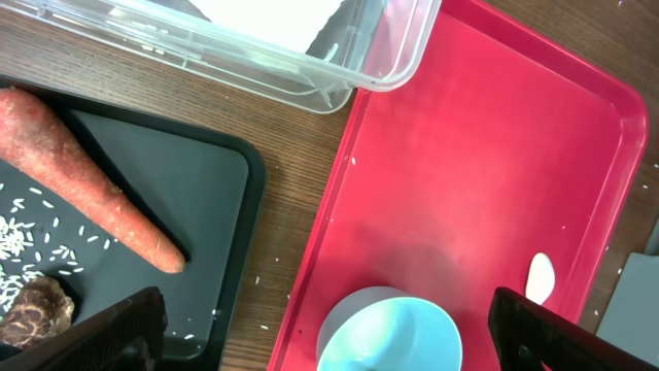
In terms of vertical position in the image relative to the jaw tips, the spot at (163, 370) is further down.
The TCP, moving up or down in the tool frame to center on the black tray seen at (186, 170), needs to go 2.3 centimeters down.
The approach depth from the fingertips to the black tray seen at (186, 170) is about 15.0 centimeters.
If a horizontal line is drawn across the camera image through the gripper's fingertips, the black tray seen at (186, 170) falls above it.
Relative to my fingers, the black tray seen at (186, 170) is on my left.
